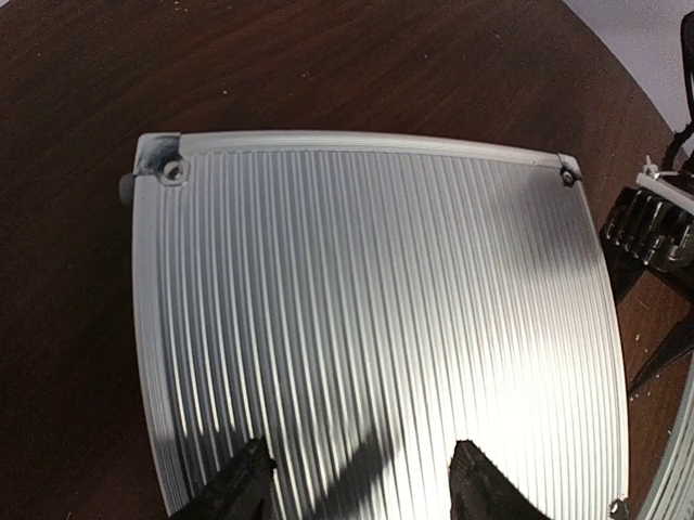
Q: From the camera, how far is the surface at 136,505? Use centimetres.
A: 12.4 cm.
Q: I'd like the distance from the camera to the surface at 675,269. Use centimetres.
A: It's roughly 10.1 cm from the lens.
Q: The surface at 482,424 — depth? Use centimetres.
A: The camera is 11.7 cm from the surface at 482,424.
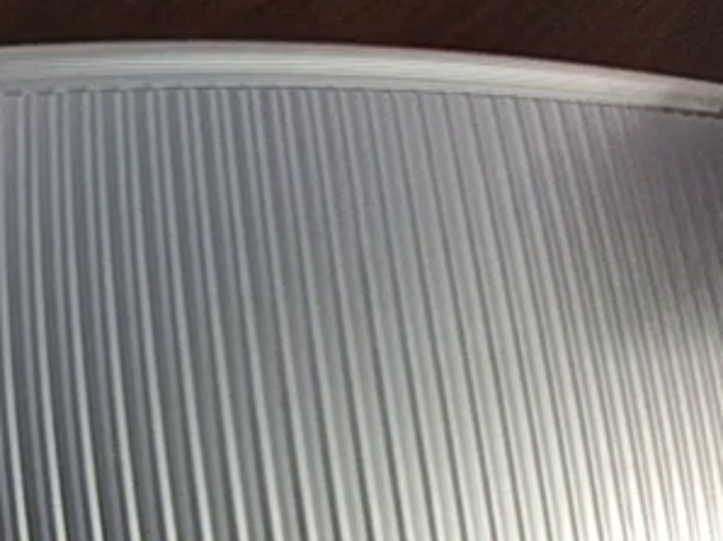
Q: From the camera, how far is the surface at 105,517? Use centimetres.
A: 9.8 cm.
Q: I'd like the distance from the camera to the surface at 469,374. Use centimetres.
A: It's roughly 12.2 cm from the lens.
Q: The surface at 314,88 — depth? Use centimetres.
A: The camera is 12.9 cm from the surface at 314,88.
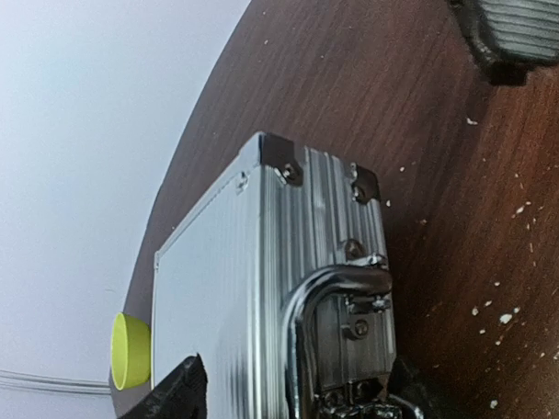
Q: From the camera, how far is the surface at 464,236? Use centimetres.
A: 13.1 cm.
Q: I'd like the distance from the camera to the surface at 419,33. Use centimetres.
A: It's roughly 17.8 cm from the lens.
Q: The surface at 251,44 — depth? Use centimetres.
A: The camera is 39.2 cm from the surface at 251,44.
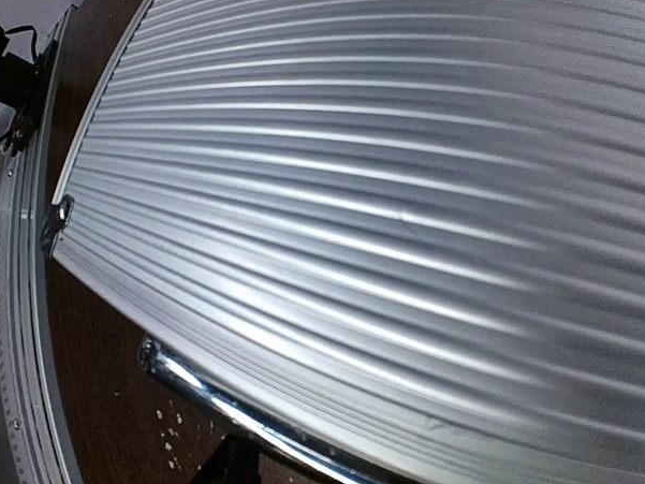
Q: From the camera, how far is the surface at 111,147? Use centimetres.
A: 8.4 cm.
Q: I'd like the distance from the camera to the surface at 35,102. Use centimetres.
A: It's roughly 30.8 cm from the lens.
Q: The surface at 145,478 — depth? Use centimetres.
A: The camera is 13.5 cm from the surface at 145,478.
